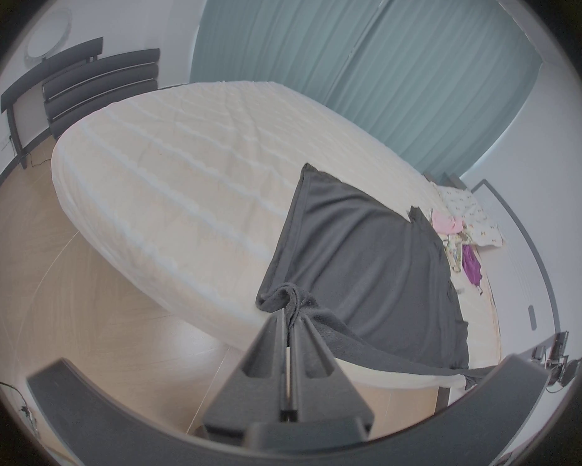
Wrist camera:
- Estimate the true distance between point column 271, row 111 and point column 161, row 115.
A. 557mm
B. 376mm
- B
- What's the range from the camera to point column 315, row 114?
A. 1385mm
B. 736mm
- B
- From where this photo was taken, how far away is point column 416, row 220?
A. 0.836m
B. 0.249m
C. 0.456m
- C
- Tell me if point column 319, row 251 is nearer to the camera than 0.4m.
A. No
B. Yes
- B
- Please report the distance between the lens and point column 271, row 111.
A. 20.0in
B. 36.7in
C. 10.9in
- A
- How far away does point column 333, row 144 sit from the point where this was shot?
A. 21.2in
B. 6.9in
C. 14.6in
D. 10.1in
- A
